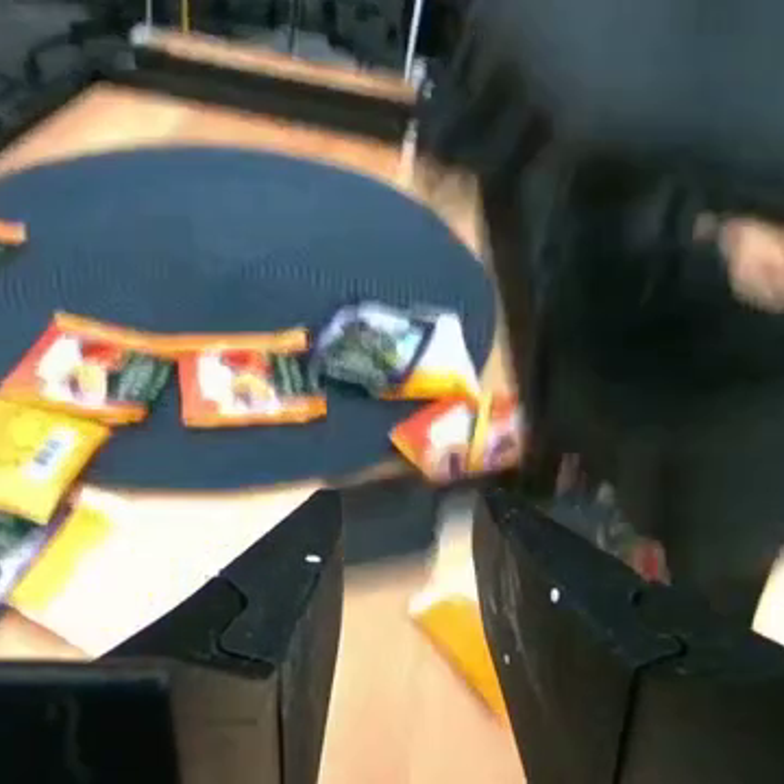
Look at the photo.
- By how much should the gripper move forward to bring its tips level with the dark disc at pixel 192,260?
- Approximately 38.0 centimetres.
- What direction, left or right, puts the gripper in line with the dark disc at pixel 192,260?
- Left.
